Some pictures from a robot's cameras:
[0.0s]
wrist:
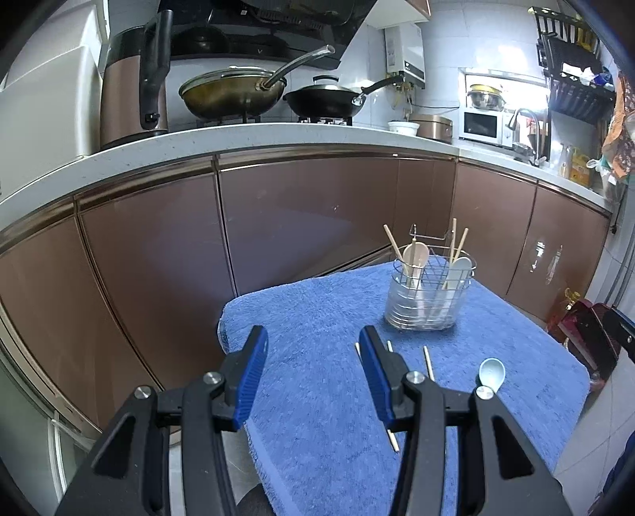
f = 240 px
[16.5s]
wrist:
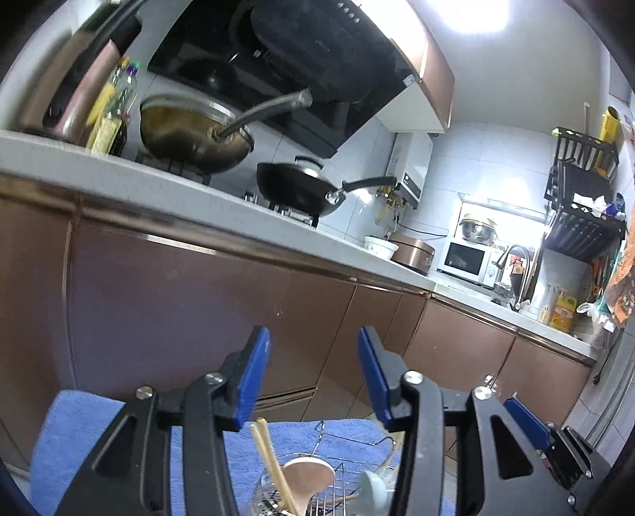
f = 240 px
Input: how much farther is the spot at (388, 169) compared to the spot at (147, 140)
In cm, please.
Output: Approx. 100.9 centimeters.
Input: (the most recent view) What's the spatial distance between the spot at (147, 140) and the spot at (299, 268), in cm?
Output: Approx. 46.2 centimeters.
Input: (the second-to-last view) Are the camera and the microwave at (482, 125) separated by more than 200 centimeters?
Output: No.
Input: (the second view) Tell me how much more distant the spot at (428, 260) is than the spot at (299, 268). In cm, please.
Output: Approx. 93.2 centimeters.
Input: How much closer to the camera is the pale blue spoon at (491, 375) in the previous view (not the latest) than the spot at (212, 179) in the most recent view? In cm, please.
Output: 53.1 centimeters.
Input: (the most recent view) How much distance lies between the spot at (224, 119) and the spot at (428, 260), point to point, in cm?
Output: Approx. 134.1 centimeters.
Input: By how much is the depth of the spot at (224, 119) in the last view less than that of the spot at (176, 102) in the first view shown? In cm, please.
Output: 25.3 centimeters.
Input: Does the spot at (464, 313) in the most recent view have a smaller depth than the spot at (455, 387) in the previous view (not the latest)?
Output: No.
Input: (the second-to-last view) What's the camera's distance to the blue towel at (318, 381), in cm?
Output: Approx. 32.4 centimeters.
